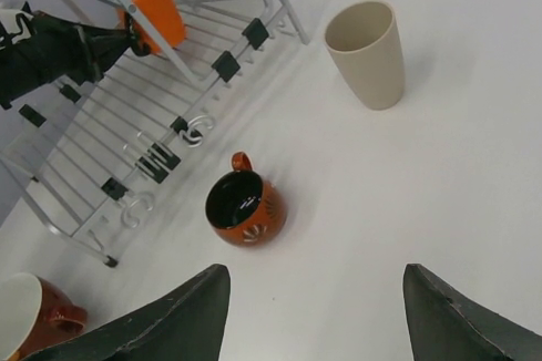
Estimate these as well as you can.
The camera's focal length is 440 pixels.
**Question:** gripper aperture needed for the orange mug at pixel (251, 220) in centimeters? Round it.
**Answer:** Approximately 8cm.

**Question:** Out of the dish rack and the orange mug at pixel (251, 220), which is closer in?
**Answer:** The orange mug.

